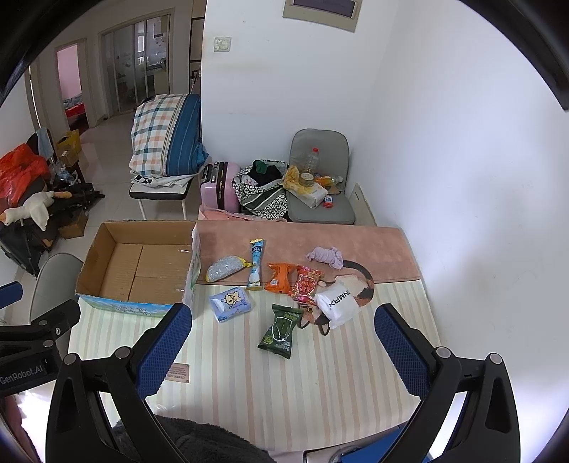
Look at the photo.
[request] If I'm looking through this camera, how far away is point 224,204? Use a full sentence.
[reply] Point 224,204 has a depth from the camera of 125.4 centimeters.
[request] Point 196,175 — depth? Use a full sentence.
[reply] The distance between the lens and point 196,175 is 133.5 centimeters.
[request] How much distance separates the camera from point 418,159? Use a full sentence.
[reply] As far as I can tell, point 418,159 is 70.3 centimeters from the camera.
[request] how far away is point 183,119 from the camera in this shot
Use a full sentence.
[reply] Seen from the camera, point 183,119 lies at a depth of 109.4 centimeters.
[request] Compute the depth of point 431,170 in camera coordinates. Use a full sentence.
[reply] As far as I can tell, point 431,170 is 64.0 centimeters from the camera.
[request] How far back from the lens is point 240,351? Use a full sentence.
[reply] Point 240,351 lies at roughly 48.3 centimeters from the camera.
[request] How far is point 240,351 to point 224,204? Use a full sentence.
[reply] The segment joining point 240,351 and point 224,204 has a length of 94.3 centimeters.
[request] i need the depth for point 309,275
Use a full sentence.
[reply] The distance between the lens and point 309,275 is 61.1 centimeters.
